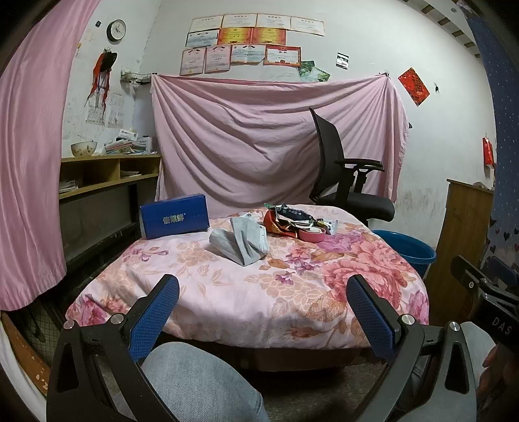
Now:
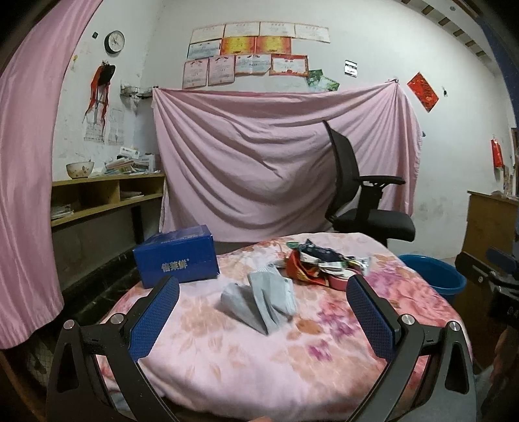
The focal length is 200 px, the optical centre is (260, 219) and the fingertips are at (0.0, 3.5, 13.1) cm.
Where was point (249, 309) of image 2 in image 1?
[231, 246]
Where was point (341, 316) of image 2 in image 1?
[305, 258]
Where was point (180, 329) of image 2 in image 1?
[176, 261]
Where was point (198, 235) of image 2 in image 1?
[193, 195]
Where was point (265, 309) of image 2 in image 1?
[243, 245]
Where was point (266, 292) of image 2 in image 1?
[244, 232]
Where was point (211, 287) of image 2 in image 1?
[202, 235]
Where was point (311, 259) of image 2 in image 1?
[285, 218]
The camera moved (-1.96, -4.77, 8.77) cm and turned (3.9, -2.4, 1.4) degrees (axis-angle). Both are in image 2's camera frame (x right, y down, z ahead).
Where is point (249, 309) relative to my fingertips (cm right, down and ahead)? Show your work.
Same point in image 1: (231, 246)
Lens distortion: too large to triangulate
Depth by eye ≈ 23.6 cm
Right of the camera ≈ -1.4 cm
Down from the camera ≈ 11.4 cm
From the fingertips = (right, down, depth) - fingertips = (-1.4, 11.4, 23.6) - (0.0, 3.5, 13.1) = (-1.4, 7.9, 10.5) cm
Between the fingers? no
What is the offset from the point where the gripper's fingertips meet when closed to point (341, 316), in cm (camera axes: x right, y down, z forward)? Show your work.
Same point in image 1: (305, 258)
Lens distortion: too large to triangulate
Depth by eye ≈ 23.6 cm
Right of the camera ≈ 11.2 cm
Down from the camera ≈ 13.5 cm
From the fingertips = (right, down, depth) - fingertips = (11.2, 13.5, 23.6) - (0.0, 3.5, 13.1) = (11.2, 10.0, 10.5) cm
Between the fingers? no
